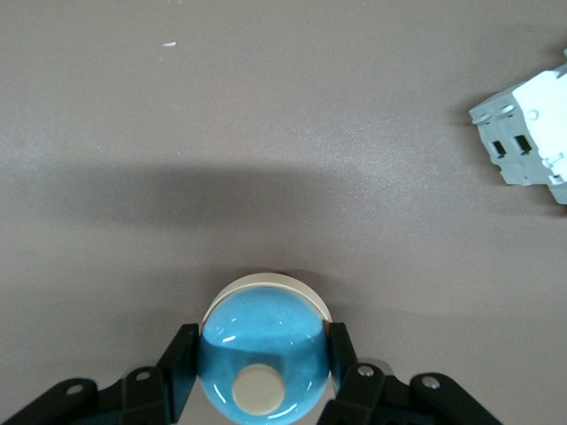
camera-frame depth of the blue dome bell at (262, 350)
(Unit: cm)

13 cm.

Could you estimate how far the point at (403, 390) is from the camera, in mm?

110 mm.

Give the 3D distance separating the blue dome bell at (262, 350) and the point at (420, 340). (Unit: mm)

93 mm.

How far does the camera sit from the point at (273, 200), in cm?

17 cm.

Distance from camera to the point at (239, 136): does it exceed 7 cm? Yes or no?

Yes.

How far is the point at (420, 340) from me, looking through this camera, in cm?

18 cm.

